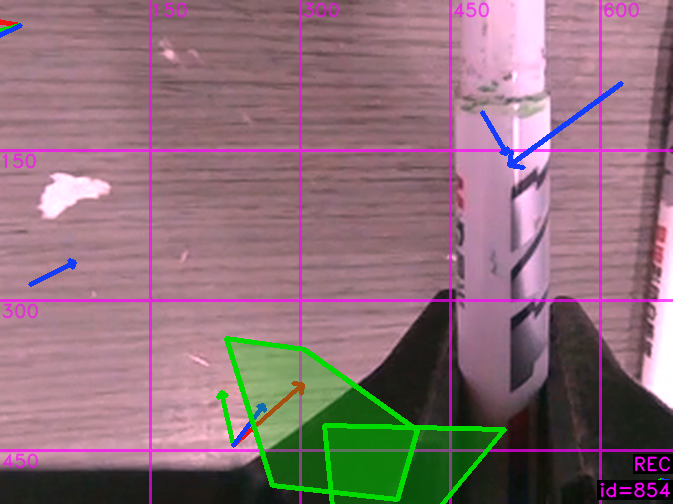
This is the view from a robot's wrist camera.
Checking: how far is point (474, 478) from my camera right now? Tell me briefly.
112 mm.
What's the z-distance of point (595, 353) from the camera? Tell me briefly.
It's 110 mm away.
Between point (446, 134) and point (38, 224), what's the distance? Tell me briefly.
Just about 63 mm.
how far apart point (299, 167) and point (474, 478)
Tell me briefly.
Approximately 60 mm.
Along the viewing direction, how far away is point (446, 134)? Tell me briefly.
About 151 mm from the camera.
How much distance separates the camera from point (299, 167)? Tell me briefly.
152 mm from the camera.
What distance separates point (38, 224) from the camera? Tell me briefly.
It's roughly 154 mm from the lens.
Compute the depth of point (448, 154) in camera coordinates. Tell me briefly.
About 153 mm.
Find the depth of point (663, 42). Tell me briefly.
I'd estimate 145 mm.
